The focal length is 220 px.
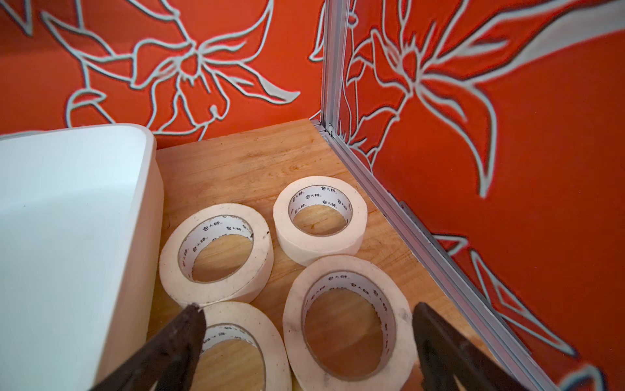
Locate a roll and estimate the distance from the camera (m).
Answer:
(348, 318), 0.224 m

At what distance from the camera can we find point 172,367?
3.05 inches

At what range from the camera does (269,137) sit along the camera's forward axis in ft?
1.525

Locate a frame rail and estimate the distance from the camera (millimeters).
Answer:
(389,196), 390 millimeters

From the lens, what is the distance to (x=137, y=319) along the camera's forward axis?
187mm

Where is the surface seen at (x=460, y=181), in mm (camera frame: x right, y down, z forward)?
(190, -11, 270)

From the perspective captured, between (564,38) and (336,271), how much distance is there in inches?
9.92

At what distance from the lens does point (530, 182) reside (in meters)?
0.204

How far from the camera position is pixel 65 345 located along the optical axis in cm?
20.5

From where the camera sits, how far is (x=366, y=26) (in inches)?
14.38

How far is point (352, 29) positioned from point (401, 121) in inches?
7.75

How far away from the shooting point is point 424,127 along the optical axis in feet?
0.981

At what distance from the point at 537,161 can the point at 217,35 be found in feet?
1.579

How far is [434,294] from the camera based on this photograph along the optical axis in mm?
238

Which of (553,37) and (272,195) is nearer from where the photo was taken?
(553,37)

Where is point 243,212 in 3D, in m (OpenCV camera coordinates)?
(-0.079, 0.025, 0.275)

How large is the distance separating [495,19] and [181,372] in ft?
1.069

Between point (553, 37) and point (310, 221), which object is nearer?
point (553, 37)

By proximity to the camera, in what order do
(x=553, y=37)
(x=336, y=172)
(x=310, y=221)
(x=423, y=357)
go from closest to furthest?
(x=423, y=357) → (x=553, y=37) → (x=310, y=221) → (x=336, y=172)
